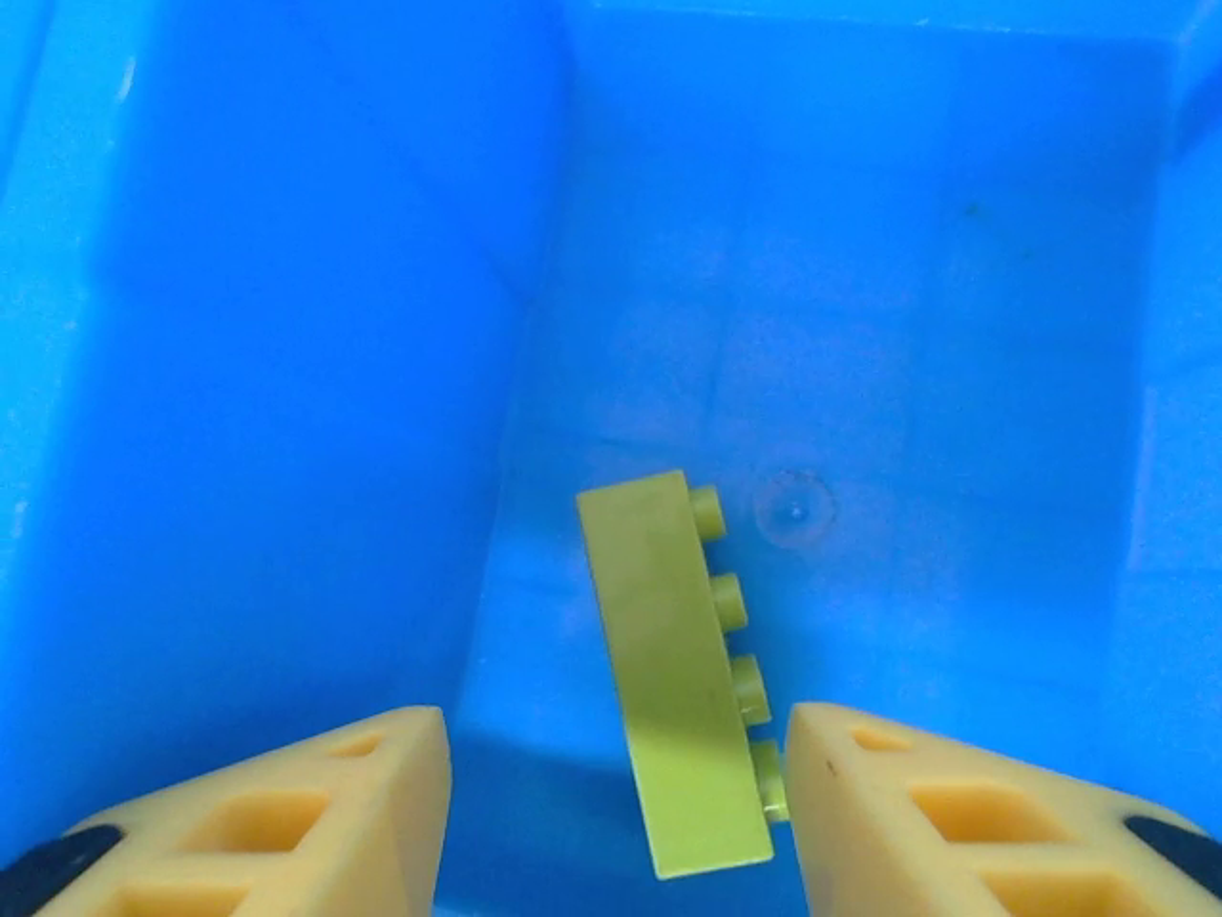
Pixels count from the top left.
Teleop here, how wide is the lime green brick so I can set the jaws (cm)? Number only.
2.4
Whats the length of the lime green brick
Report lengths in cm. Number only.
6.3
